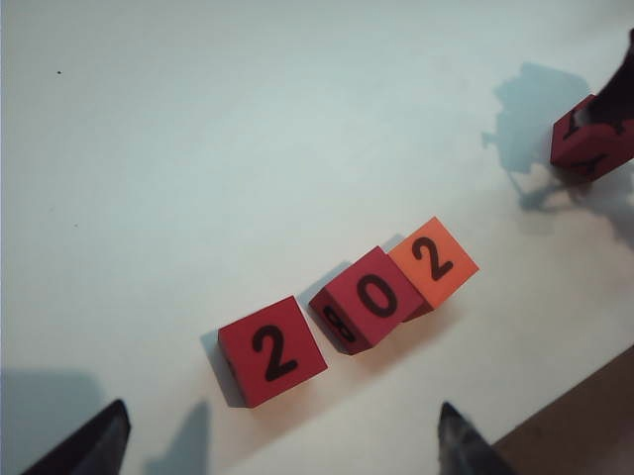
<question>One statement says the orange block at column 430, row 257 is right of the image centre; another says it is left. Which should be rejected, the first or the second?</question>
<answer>the second</answer>
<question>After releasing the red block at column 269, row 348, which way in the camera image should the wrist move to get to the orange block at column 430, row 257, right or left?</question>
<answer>right</answer>
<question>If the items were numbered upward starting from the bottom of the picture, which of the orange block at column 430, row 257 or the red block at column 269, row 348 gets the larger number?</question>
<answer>the orange block</answer>
